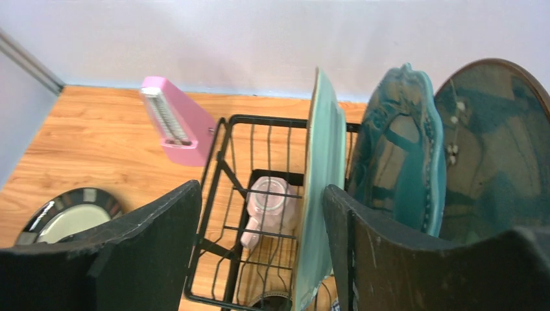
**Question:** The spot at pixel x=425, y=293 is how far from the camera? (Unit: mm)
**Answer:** Depth: 54 millimetres.

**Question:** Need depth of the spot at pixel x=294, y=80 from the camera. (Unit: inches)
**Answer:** It's about 24.2 inches away.

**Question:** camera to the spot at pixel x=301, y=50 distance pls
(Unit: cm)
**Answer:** Roughly 53.8 centimetres.

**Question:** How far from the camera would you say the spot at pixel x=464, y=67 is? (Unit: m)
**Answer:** Roughly 0.211 metres.

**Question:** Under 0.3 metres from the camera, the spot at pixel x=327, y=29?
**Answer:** no

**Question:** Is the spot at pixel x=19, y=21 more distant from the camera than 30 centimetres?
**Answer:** yes

